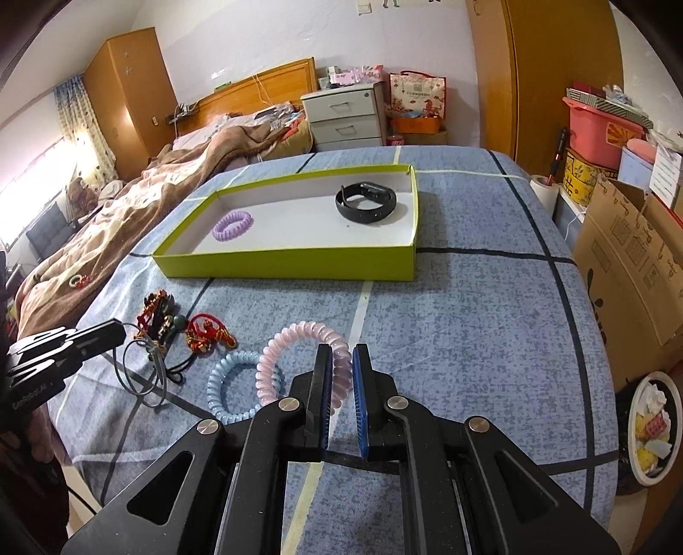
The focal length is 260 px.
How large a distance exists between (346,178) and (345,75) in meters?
1.503

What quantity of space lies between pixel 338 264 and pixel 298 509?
159 mm

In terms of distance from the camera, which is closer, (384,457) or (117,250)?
(384,457)

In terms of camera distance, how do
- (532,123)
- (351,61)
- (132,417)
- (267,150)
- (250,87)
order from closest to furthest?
(132,417) < (532,123) < (267,150) < (351,61) < (250,87)

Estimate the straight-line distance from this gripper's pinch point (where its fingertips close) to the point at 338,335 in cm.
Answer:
1.2

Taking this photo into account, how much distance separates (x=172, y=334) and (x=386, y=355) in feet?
0.593

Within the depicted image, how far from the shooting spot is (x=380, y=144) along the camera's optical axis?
1.261 m

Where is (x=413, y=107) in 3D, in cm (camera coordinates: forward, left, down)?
(126.1, -44.2, -107.3)

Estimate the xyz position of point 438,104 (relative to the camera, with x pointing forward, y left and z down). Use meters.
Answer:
(1.201, -0.585, -1.080)

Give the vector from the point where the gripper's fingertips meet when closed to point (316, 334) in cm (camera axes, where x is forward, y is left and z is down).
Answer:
(0.5, 1.3, -1.2)

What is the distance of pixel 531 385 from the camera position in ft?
0.368

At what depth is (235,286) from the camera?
0.221 m

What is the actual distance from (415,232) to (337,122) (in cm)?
132.9

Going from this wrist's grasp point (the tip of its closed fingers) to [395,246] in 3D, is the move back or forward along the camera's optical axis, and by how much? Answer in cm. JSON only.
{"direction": "forward", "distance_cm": 3.7}

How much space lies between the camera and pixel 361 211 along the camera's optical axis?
0.238 m

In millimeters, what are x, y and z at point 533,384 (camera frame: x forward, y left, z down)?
(112, -110, 56)

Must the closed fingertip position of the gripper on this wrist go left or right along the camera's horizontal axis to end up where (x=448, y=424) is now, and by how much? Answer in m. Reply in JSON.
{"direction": "right", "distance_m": 0.033}

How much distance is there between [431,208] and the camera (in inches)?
9.77

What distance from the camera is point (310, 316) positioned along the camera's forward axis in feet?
0.602

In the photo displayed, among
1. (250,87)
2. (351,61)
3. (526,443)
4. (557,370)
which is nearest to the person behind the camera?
(526,443)

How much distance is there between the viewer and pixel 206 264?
0.221 metres

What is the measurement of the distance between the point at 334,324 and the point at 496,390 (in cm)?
11.1

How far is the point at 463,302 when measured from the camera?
16.4cm

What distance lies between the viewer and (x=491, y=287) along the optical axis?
166 millimetres

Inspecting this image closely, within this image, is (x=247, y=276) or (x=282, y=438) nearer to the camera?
(x=282, y=438)

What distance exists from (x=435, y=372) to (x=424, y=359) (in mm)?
11

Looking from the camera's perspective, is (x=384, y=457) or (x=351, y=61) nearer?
(x=384, y=457)
